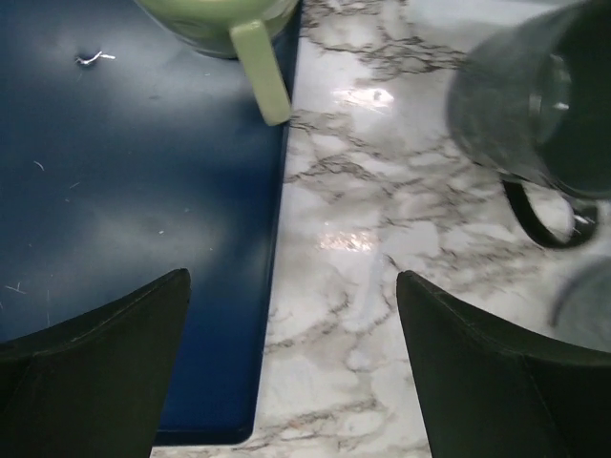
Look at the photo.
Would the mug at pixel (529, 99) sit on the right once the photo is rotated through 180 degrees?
no

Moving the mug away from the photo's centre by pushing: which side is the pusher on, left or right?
left

